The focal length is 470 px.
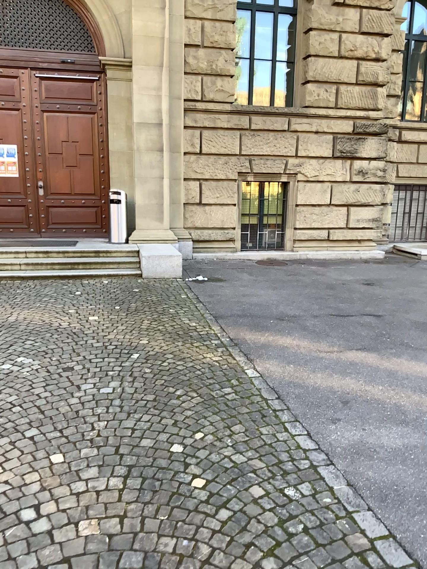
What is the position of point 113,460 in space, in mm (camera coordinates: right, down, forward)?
(-591, 1085, 2820)

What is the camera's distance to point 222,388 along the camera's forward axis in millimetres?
3803

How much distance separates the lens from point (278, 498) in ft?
8.23

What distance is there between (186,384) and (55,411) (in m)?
1.04

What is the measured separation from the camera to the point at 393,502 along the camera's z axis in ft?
8.18

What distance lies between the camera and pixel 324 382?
12.9ft

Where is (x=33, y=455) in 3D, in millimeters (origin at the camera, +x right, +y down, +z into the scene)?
(-1080, 1070, 2850)

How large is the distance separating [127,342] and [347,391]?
85.7 inches

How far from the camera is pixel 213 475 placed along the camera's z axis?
106 inches

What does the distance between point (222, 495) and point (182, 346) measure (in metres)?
2.23

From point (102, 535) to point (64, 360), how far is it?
2.25 m

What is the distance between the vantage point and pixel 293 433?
3.15 meters

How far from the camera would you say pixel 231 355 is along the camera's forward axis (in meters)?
4.47

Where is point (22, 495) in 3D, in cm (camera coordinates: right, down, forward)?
(-101, 115, 250)

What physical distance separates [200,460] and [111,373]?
1455 mm

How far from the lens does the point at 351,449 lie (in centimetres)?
297

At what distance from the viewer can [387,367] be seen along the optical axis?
4273 millimetres
